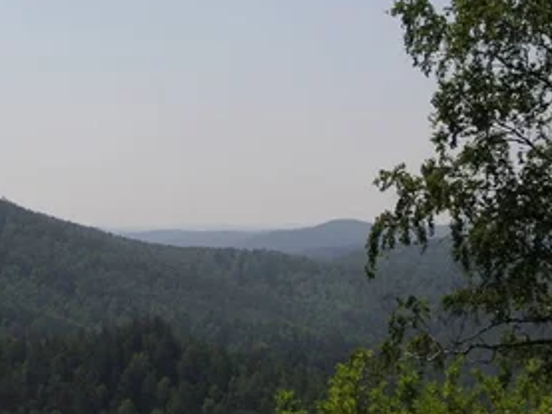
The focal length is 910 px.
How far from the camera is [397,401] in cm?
1166

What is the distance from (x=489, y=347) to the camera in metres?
13.4

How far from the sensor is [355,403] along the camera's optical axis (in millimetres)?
10980

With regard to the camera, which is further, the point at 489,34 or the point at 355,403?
the point at 489,34

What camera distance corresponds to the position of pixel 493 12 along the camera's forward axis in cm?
1296

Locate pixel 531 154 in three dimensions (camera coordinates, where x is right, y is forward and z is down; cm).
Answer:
(361, 1312, -76)

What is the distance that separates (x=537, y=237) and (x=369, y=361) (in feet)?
9.60

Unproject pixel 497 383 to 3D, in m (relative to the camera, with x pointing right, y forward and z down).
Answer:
(2.66, 11.38, 2.12)

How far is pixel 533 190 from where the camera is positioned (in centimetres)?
1301

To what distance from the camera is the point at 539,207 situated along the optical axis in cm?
1305

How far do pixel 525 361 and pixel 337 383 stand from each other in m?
3.95

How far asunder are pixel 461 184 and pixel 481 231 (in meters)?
0.73

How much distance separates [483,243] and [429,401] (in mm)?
2846

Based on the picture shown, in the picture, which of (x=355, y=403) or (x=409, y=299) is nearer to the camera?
(x=355, y=403)

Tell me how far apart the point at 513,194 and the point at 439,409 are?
3.57m

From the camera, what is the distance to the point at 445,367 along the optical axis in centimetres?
1322

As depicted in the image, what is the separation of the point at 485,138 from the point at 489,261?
1.76 meters

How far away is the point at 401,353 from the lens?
1380 cm

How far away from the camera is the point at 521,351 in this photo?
45.3 ft

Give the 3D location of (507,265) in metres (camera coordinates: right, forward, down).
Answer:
(3.29, 13.28, 0.82)
